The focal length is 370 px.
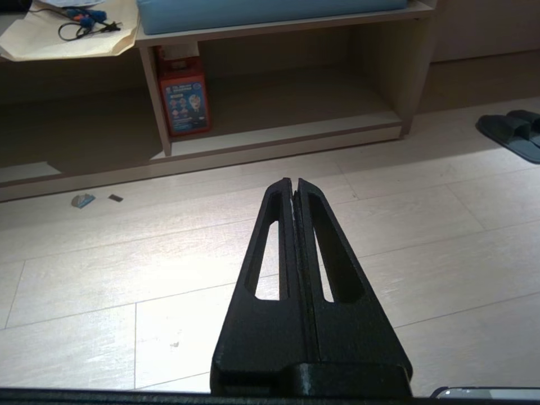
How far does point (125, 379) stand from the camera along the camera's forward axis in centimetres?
71.7

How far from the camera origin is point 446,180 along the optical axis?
1.15 m

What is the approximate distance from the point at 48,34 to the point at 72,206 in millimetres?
462

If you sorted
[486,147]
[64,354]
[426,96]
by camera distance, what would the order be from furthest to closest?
[426,96] > [486,147] > [64,354]

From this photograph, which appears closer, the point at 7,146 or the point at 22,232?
the point at 22,232

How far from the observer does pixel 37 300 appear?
843 mm

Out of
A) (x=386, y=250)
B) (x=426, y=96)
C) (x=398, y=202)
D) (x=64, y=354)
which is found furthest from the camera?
(x=426, y=96)

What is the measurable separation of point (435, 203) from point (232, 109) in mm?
732

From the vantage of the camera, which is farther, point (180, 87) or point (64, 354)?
point (180, 87)

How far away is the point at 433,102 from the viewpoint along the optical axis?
1478 mm

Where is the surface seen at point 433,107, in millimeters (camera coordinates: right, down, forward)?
(642, -372, 1450)

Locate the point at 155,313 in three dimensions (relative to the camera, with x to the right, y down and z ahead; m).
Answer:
(-0.259, 0.250, 0.821)

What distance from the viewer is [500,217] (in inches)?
40.58

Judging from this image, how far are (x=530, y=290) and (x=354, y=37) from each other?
1087mm

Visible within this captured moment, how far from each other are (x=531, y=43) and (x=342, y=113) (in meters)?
1.20

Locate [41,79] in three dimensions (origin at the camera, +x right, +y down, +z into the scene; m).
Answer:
(-0.830, -0.448, 1.312)

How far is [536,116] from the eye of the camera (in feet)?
4.25

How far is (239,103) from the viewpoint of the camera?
1.32m

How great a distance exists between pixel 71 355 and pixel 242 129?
0.80 metres

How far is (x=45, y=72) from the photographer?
4.265ft

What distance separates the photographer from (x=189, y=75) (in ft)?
3.56

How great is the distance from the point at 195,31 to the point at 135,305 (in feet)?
2.22
